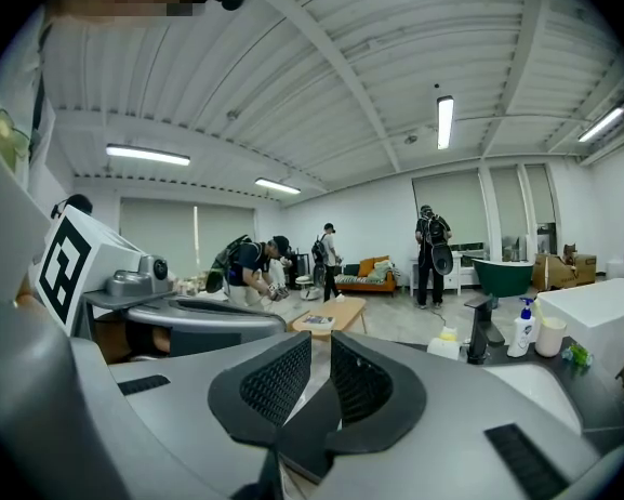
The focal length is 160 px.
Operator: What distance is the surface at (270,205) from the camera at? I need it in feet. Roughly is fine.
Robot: 17 ft.
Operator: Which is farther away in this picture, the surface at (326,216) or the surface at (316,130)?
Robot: The surface at (326,216).
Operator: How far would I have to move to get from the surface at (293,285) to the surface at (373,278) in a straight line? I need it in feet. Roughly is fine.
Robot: 7 ft.
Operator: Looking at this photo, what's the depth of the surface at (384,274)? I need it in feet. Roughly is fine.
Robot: 10 ft.
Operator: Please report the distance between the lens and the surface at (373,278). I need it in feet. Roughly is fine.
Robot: 11 ft.
